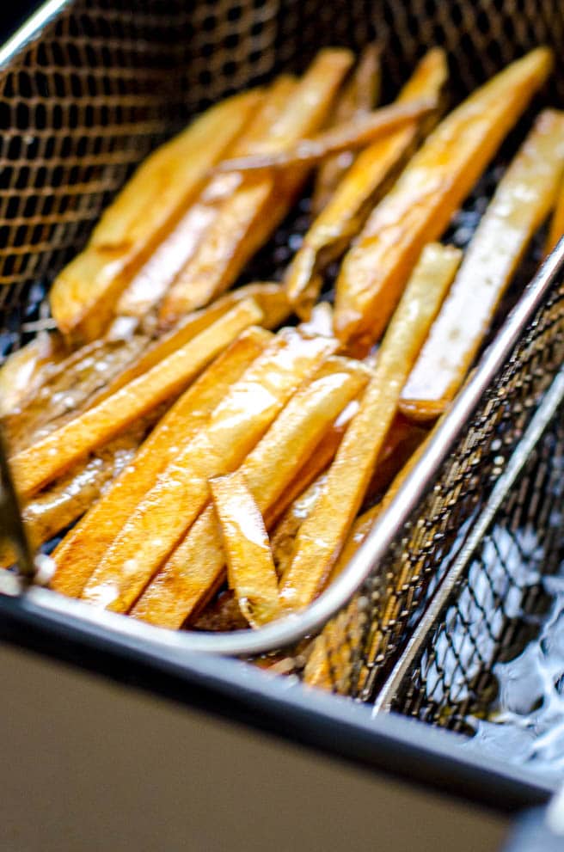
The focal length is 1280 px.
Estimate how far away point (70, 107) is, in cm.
34.4
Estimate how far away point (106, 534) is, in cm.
25.1
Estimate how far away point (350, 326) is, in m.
0.29
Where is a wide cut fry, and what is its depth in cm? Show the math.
Position in the image: (368, 430)
Edge pixels: (291, 608), (445, 247)
Span in the image = √((445 - 291)² + (608 - 247)²) = 392 px
True span ≈ 8.0 cm
Distance = focal length · true span / span in the image = 1280 · 8.0 / 392 = 26.1 cm
